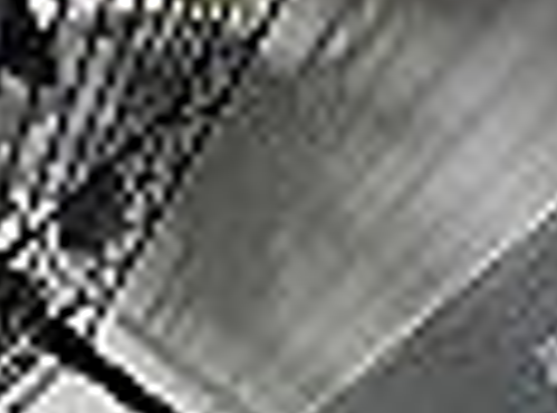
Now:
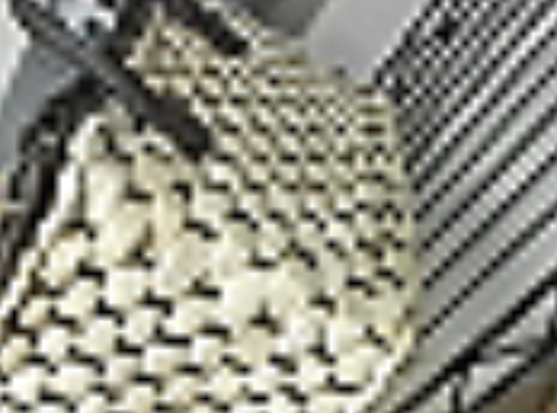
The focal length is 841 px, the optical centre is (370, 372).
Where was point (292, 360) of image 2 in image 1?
out of view
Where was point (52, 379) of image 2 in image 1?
out of view
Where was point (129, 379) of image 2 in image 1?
out of view
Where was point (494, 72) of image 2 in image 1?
out of view
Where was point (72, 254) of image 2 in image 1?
out of view
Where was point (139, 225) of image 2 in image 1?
out of view
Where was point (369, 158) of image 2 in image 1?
out of view
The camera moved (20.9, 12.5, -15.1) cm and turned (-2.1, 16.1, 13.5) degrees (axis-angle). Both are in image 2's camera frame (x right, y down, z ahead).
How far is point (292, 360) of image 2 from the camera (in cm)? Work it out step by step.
Same point in image 1: out of view, so can't triangulate
Depth ≈ 35.6 cm
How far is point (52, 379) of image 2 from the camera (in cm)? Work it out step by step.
Same point in image 1: out of view, so can't triangulate
Depth ≈ 34.2 cm
